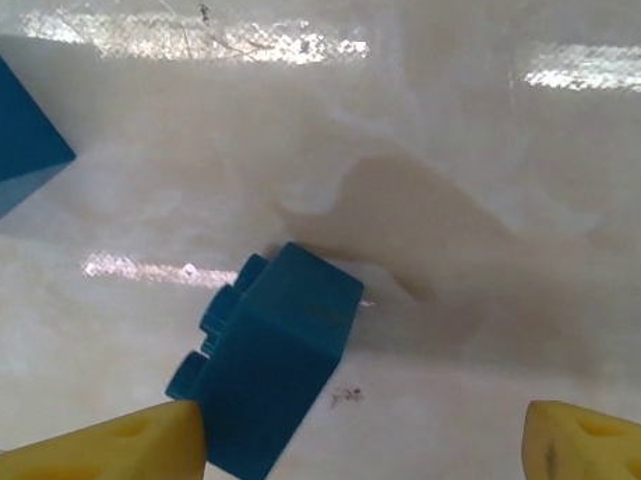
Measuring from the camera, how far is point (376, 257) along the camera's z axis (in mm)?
114

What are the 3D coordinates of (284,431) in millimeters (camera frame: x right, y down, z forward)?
(-6, 33, 95)

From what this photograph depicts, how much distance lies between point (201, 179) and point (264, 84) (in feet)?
0.079

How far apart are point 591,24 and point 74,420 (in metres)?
0.147

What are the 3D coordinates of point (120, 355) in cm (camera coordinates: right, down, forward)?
(-4.7, 2.7, 13.4)

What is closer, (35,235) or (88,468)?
(88,468)

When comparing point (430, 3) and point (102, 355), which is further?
point (102, 355)

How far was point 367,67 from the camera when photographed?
0.336ft

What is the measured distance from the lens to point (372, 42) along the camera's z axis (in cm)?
10.1

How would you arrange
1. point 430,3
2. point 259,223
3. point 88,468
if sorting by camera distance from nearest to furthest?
point 88,468 → point 430,3 → point 259,223

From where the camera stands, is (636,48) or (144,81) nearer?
(636,48)

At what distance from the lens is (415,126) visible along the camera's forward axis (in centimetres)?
10.4

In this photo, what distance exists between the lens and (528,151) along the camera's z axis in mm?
101

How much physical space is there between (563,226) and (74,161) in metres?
0.103

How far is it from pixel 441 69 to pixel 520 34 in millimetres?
15

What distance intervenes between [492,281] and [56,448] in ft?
0.264

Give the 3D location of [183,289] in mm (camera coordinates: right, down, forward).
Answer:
(-30, 11, 126)

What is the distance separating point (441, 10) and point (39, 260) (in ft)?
0.340

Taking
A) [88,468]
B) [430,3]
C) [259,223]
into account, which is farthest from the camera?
[259,223]

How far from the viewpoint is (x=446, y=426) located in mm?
123

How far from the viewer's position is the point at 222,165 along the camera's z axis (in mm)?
115

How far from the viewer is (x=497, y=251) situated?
0.109 metres

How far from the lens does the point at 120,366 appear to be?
135 mm
